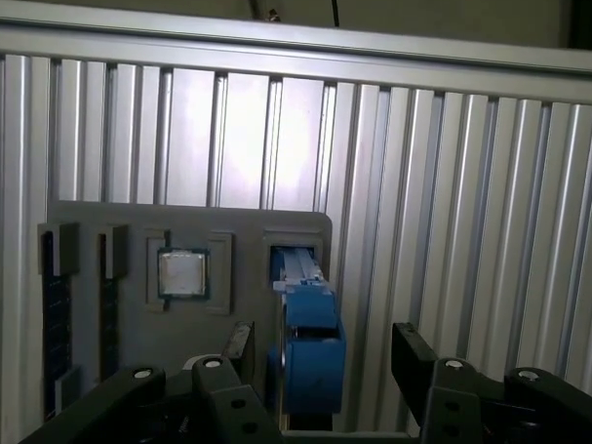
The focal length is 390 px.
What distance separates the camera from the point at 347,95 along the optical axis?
0.910 ft

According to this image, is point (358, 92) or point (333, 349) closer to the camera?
point (333, 349)

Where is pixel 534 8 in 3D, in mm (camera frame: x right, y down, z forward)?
(586, -524, 941)

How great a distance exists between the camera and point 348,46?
0.272 m

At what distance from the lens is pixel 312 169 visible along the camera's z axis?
0.924ft

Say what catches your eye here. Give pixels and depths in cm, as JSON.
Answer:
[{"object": "small square processor chip", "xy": [181, 272], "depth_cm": 26.8}]

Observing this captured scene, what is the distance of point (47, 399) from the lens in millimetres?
262

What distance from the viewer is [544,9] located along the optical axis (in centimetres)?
94.2

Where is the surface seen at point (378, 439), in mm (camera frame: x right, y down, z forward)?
(17, 44, 78)

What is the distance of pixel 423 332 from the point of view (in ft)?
0.965

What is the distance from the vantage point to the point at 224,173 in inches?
11.06

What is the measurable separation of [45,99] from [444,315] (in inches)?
13.19

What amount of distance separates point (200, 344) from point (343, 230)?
5.35 inches

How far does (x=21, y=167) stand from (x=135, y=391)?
261 mm

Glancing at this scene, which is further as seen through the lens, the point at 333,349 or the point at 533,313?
the point at 533,313

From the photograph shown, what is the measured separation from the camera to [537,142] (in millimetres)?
284

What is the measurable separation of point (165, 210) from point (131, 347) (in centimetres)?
10.6
